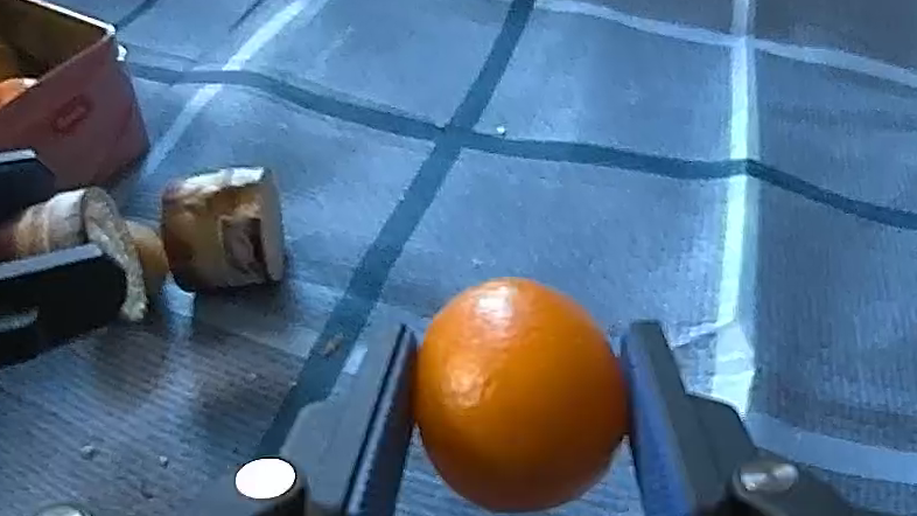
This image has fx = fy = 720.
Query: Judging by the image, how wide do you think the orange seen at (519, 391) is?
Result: 1.3 in
